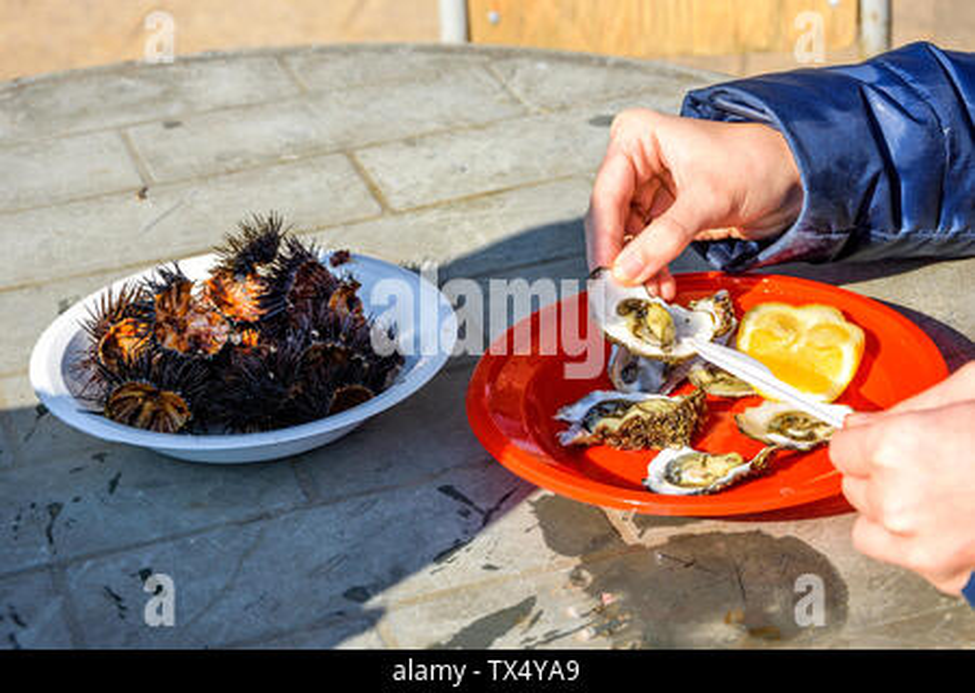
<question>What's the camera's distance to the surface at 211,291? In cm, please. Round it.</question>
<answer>90 centimetres.</answer>
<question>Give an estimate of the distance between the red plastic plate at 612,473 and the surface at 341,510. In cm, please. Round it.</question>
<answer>12 centimetres.</answer>
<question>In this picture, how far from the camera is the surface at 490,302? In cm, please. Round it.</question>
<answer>105 centimetres.</answer>
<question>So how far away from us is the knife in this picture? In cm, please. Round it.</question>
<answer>88 centimetres.</answer>
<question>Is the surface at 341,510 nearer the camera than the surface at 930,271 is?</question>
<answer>Yes.</answer>
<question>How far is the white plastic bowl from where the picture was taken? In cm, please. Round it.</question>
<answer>97 centimetres.</answer>
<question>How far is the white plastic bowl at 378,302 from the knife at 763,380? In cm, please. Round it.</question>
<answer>21 centimetres.</answer>
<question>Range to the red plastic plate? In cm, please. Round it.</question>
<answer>88 centimetres.</answer>
